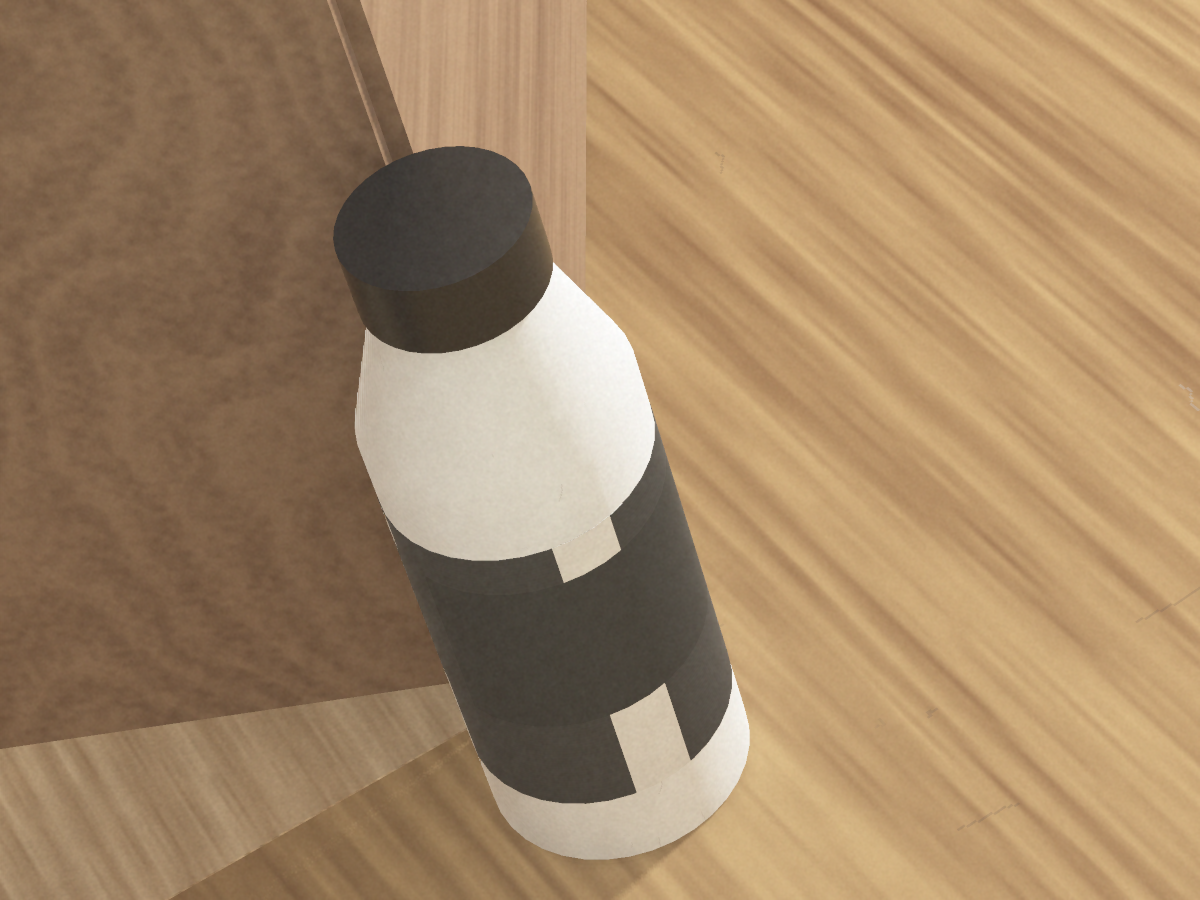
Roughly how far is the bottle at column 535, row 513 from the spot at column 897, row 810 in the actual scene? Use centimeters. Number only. 9.3
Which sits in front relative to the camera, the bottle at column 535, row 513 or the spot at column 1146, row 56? bottle at column 535, row 513
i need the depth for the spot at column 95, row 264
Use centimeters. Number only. 64.6
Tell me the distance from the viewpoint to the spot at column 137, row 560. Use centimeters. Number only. 69.6
